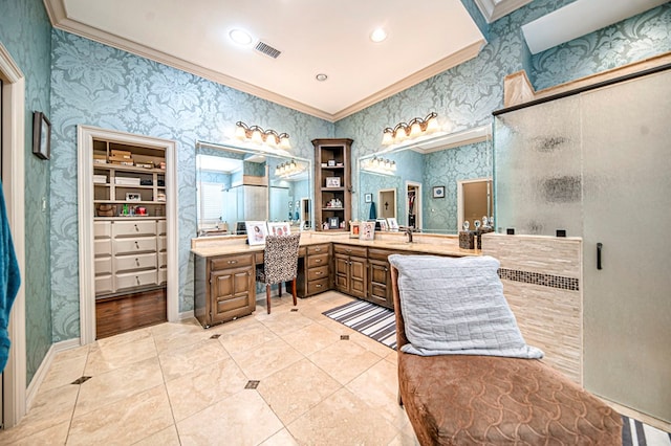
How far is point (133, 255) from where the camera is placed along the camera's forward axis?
13.0ft

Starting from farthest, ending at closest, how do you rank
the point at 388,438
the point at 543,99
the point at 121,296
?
the point at 121,296 → the point at 543,99 → the point at 388,438

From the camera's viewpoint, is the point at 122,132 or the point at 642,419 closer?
the point at 642,419

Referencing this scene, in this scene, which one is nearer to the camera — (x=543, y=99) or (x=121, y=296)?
(x=543, y=99)

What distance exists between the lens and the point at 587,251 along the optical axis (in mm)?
1612

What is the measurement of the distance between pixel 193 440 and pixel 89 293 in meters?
1.97

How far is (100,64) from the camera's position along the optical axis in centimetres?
239

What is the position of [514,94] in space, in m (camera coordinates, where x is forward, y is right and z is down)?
(1.99, 1.47, -1.06)

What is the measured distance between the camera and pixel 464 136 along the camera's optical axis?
2.79 meters

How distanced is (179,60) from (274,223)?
2.24 metres

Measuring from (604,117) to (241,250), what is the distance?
327cm

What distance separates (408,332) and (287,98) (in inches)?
144

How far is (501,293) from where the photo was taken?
1365 mm

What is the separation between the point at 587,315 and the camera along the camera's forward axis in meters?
1.59

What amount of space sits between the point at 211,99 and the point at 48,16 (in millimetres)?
1346

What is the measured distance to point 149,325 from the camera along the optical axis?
273 cm

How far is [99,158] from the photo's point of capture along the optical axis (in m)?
3.83

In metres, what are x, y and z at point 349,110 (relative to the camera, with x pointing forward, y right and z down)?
(4.05, 0.24, -1.89)

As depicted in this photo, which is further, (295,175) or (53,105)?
(295,175)

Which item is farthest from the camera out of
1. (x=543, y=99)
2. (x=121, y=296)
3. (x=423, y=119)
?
(x=121, y=296)

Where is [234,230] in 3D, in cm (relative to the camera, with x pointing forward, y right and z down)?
(329, -138, 11)

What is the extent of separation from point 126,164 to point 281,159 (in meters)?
2.57

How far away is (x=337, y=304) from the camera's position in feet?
10.7
